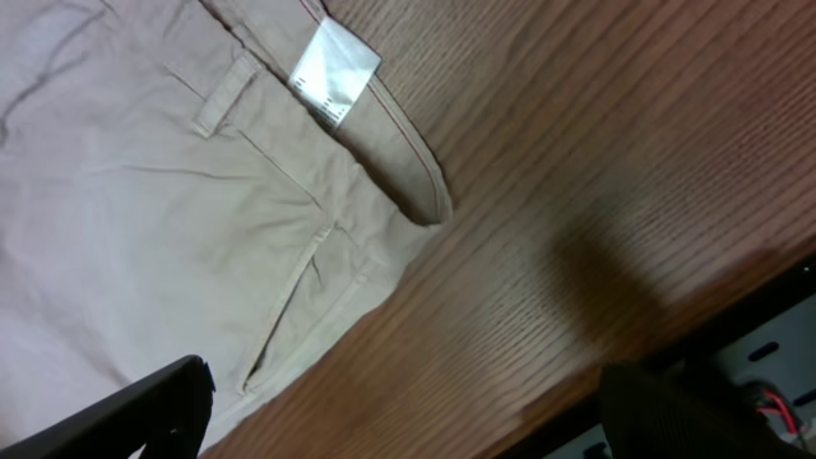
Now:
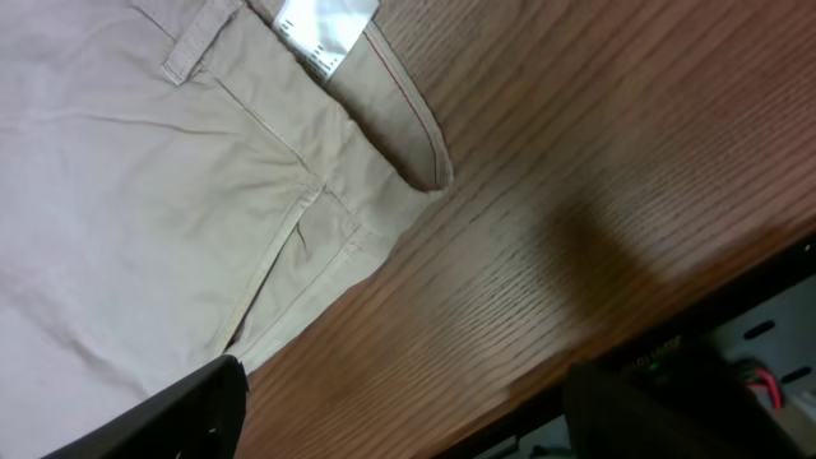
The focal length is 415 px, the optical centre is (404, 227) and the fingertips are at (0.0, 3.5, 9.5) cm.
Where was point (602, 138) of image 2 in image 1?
[593, 169]
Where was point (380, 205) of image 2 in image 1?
[386, 239]
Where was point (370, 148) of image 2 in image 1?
[374, 188]
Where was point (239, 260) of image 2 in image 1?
[260, 292]
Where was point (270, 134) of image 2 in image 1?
[287, 177]
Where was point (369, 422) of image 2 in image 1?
[386, 449]
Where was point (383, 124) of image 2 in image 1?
[387, 164]
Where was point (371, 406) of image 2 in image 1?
[387, 433]
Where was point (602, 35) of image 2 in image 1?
[584, 76]
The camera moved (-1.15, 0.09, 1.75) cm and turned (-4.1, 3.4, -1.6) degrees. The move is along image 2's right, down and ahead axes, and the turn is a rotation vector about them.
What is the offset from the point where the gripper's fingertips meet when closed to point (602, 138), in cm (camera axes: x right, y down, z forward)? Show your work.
Match in image 1: (593, 169)
Lens distortion: small
Without the rotation = (593, 169) rotated by (4.1, -3.4, 1.6) degrees = (568, 145)
Parallax in x = 568 − 602 = -34 px
Pixels from centre = 568 − 404 = 164 px
Depth = (focal length × move right − pixels from centre × move ahead) ÷ parallax = (415 × (-1.15) − 164 × 1.75) ÷ (-34) = (-477.25 − 287) ÷ (-34) = -764.25 ÷ (-34) = 22.5 cm
Right of the camera = (x − centre x) × depth ÷ focal length = (602 − 404) × 22.5 ÷ 415 = 10.7 cm
Down from the camera = (y − centre y) × depth ÷ focal length = (138 − 227) × 22.5 ÷ 415 = -4.8 cm
Offset = (right, down, depth) − fingertips = (10.7, -4.8, 22.5) − (0.0, 3.5, 9.5) = (10.7, -8.3, 13.0) cm
Between the fingers? no
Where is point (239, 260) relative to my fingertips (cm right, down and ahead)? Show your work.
Match in image 1: (260, 292)
Lens distortion: small
Without the rotation = (260, 292) rotated by (4.1, -3.4, 1.6) degrees = (232, 259)
Parallax in x = 232 − 239 = -7 px, too small to triangulate
Depth by eye ≈ 26.5 cm
Right of the camera = (x − centre x) × depth ÷ focal length = (239 − 404) × 26.5 ÷ 415 = -10.5 cm
Down from the camera = (y − centre y) × depth ÷ focal length = (260 − 227) × 26.5 ÷ 415 = 2.1 cm
Offset = (right, down, depth) − fingertips = (-10.5, 2.1, 26.5) − (0.0, 3.5, 9.5) = (-10.5, -1.4, 17.0) cm
Between the fingers? no
